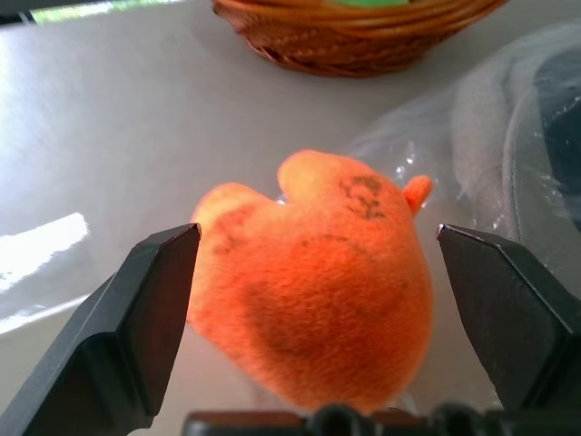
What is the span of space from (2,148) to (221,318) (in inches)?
8.18

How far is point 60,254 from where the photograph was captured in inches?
6.72

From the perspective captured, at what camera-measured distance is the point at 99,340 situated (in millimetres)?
60

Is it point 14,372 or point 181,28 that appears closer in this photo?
point 14,372

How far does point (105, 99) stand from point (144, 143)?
63mm

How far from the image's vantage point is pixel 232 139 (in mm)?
223

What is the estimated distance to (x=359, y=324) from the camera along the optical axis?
9.8 centimetres

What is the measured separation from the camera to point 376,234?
0.368ft

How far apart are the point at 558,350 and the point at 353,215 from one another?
64 millimetres

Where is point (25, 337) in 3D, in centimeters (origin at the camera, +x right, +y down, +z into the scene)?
(-11.0, 4.9, 14.6)

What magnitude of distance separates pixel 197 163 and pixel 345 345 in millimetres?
148

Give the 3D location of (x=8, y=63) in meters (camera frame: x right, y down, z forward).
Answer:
(-0.225, -0.125, 0.282)

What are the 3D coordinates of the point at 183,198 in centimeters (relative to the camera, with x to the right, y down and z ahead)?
(-5.7, -1.1, 19.1)

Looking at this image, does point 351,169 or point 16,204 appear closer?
point 351,169

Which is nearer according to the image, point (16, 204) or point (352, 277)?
point (352, 277)

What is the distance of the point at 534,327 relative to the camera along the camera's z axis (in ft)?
0.220

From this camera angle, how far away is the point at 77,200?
192mm

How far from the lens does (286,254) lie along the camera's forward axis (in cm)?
11.3

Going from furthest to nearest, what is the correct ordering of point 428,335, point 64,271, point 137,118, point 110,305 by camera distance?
point 137,118 → point 64,271 → point 428,335 → point 110,305

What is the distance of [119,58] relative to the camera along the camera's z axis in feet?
0.937

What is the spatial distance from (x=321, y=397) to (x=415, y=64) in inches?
10.12

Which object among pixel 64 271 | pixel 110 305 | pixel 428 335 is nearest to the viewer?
pixel 110 305

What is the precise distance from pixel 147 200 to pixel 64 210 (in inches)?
1.71
